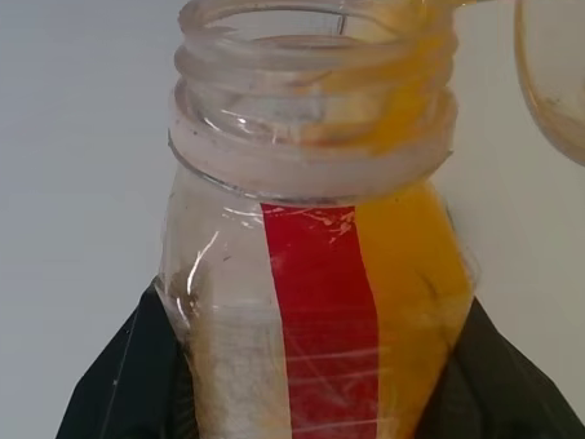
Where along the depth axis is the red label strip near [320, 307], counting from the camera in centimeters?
6.3 centimetres
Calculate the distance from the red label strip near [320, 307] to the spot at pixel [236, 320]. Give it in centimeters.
1.1 centimetres
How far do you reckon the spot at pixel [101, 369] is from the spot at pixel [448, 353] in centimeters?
4.5 centimetres
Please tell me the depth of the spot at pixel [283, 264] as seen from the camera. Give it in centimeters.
6.8 centimetres
